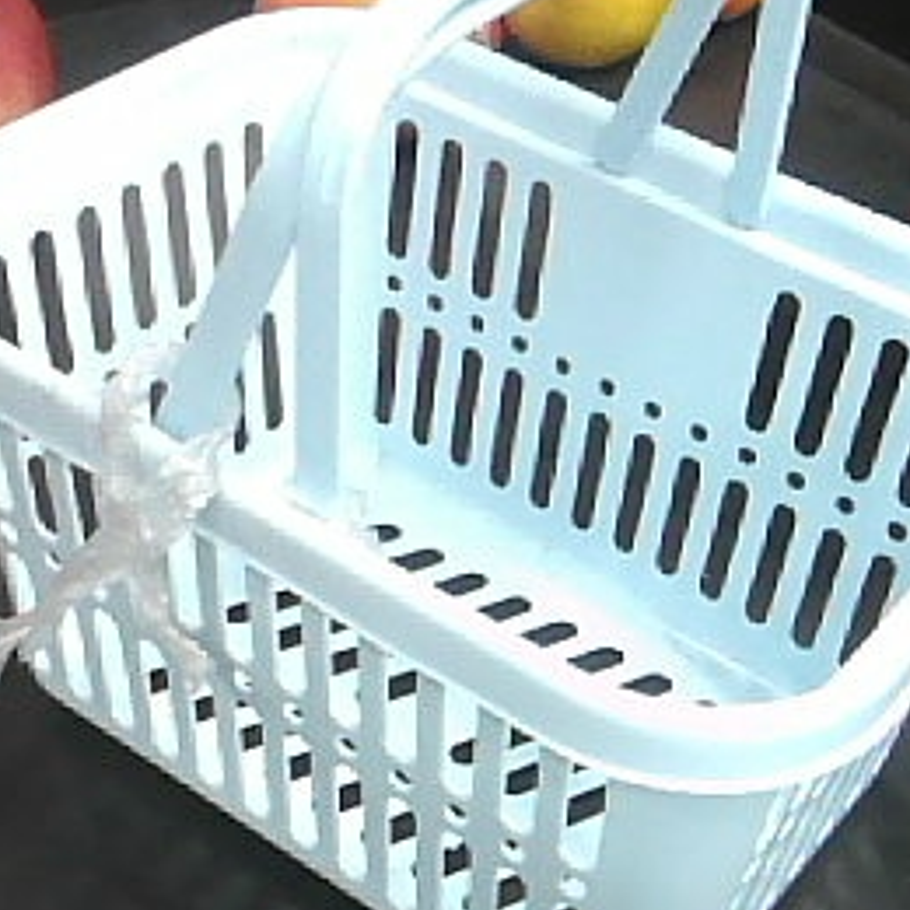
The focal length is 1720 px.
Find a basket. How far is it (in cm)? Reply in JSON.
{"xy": [631, 453], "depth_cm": 52.0}
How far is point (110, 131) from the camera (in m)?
0.461
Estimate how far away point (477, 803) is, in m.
0.380
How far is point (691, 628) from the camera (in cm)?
53.6
